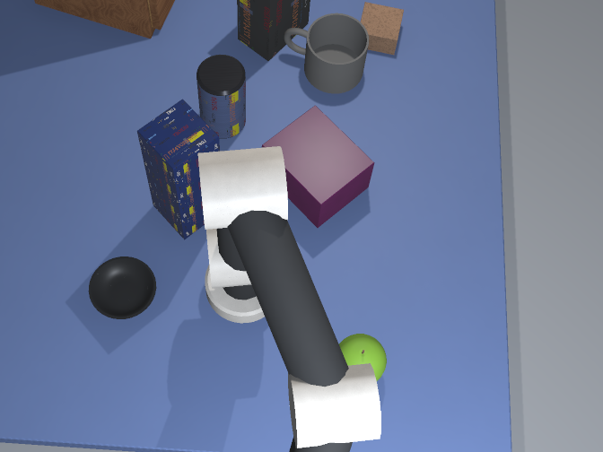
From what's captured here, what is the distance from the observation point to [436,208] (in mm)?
1321

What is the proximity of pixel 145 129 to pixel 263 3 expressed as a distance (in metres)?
0.296

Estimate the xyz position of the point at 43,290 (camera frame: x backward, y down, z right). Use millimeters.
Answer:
(-1242, 85, -344)

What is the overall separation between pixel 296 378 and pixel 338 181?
0.390 meters

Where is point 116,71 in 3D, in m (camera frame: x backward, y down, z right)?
(-1.391, -0.231, -0.276)

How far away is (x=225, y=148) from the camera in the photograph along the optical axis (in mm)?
1345

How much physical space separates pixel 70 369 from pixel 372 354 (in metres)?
0.388

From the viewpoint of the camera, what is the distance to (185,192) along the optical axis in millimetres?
1167

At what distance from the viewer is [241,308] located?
1.208 metres

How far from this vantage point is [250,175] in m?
0.905

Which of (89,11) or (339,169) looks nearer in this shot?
(339,169)

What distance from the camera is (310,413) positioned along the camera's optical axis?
0.903 metres

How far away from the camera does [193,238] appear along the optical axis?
1284 millimetres

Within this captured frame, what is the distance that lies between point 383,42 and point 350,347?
49.1 centimetres

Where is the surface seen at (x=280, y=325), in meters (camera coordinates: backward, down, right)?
(-0.919, 0.097, -0.021)

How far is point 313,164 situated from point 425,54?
1.000ft

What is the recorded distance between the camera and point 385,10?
141.3cm

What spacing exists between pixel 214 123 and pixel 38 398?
440 millimetres

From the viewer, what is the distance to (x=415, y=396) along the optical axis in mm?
1206
